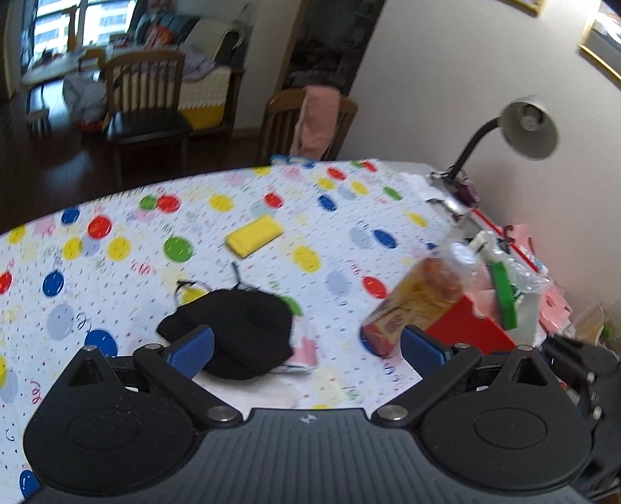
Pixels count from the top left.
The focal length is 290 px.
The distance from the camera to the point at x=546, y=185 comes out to 0.621 metres.
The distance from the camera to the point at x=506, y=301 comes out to 0.351 metres.
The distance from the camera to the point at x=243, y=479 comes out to 0.039 metres.
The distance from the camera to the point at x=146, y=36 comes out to 2.190 metres.
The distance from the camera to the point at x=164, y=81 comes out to 1.224 metres.
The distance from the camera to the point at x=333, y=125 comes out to 1.065 metres.
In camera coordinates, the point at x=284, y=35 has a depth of 1.553 metres.
